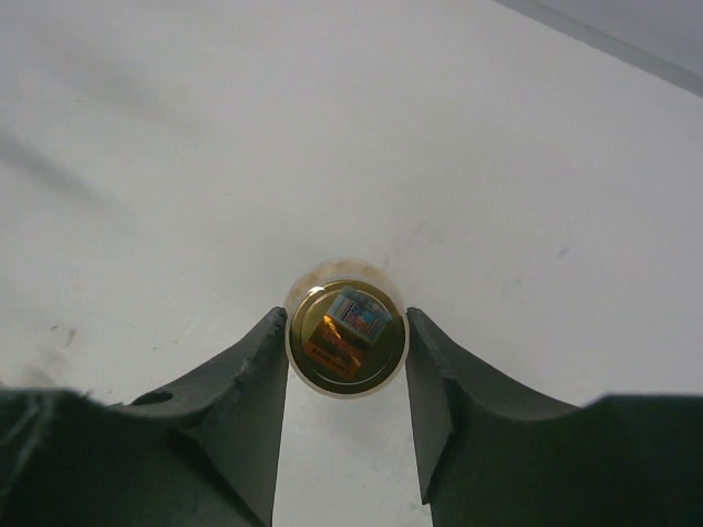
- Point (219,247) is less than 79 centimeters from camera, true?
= yes
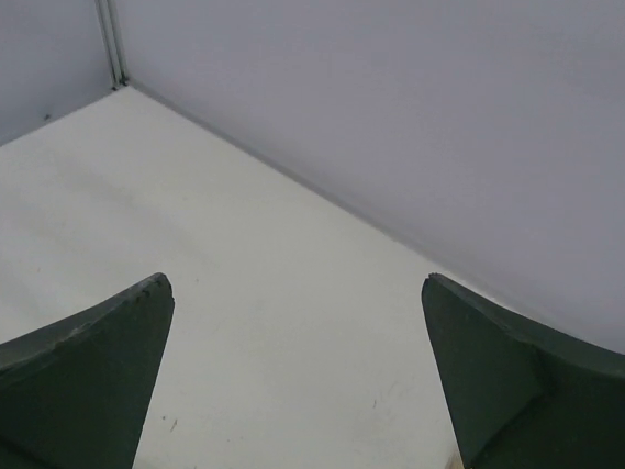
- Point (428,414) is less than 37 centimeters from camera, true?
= no
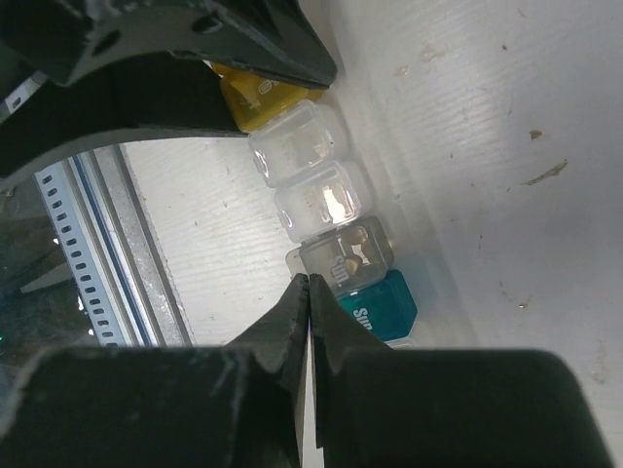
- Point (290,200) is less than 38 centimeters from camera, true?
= yes
